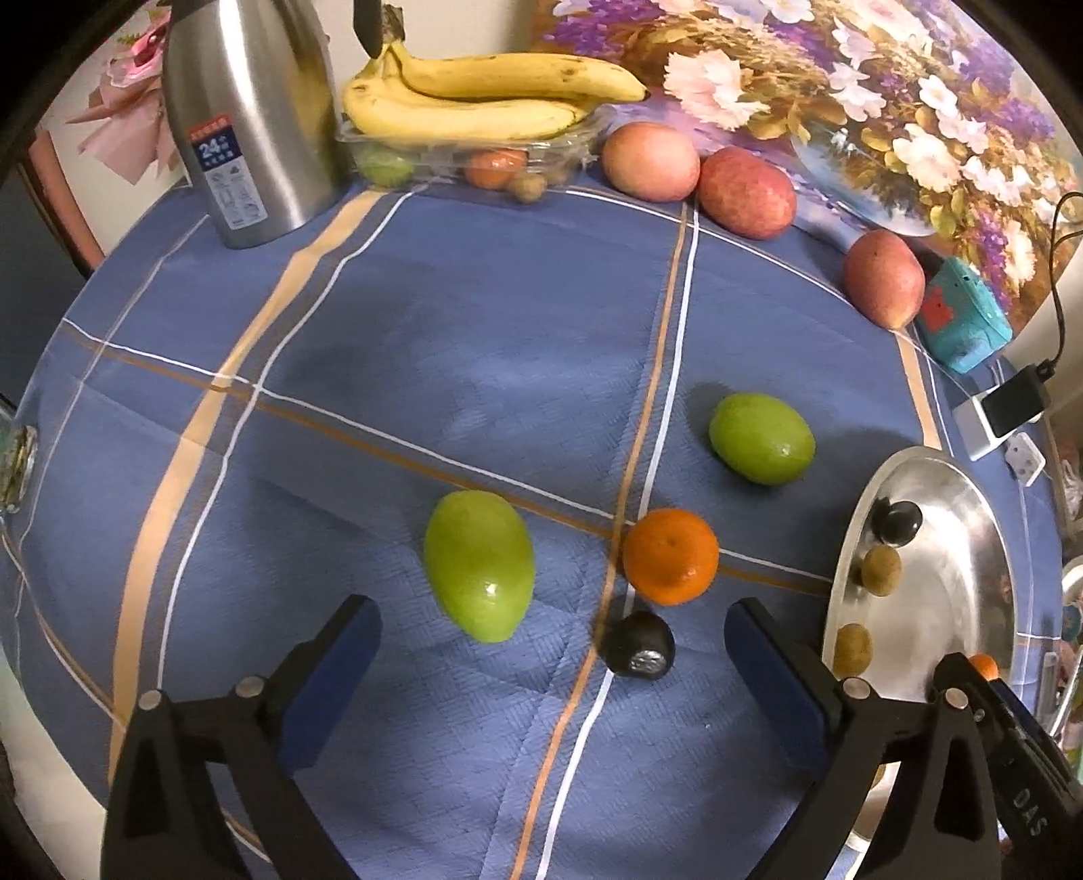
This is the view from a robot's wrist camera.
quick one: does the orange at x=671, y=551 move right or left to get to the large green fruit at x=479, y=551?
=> left
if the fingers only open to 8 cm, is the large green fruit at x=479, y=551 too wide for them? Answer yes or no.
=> No
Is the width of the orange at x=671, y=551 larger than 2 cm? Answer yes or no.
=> Yes
